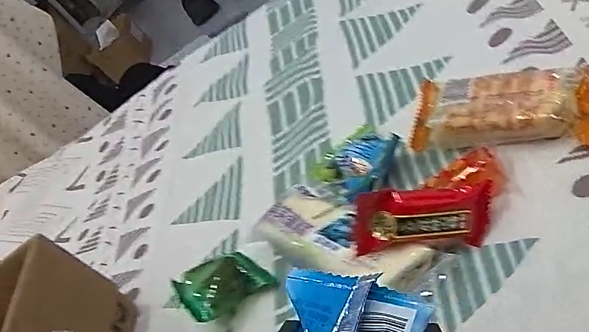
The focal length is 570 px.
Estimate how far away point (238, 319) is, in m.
0.33
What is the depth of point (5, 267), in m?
0.35
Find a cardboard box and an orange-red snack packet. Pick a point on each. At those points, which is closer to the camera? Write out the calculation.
Cardboard box: at (39, 292), depth ≈ 30.8 cm
Orange-red snack packet: at (436, 216), depth ≈ 26.3 cm
Compare the depths: 26.3 < 30.8
Closer: orange-red snack packet
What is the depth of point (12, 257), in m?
0.35
